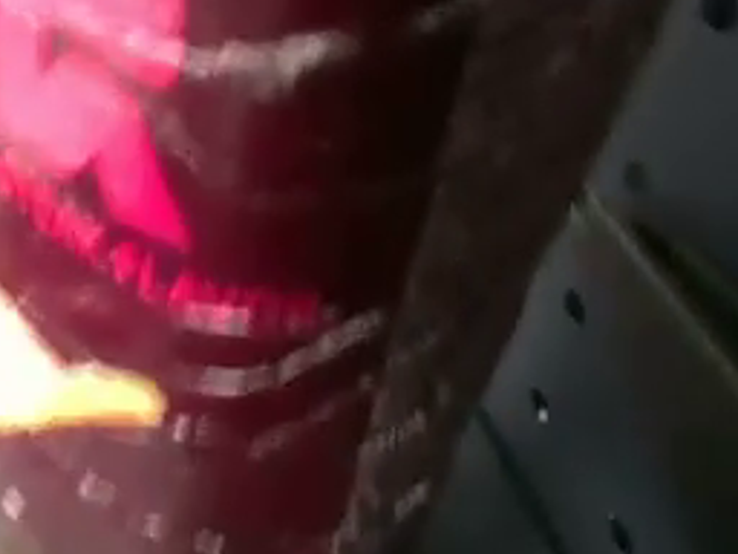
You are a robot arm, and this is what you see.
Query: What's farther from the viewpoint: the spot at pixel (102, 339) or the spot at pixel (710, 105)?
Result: spot at pixel (710, 105)
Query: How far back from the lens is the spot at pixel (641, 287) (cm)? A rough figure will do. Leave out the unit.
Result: 11
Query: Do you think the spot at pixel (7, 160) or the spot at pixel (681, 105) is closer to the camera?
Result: spot at pixel (7, 160)
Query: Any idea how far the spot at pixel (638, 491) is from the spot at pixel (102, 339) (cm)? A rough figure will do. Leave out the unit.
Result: 10
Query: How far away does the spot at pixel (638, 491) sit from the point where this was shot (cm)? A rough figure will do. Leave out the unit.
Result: 15
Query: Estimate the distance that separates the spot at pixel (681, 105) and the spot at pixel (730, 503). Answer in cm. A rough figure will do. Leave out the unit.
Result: 5
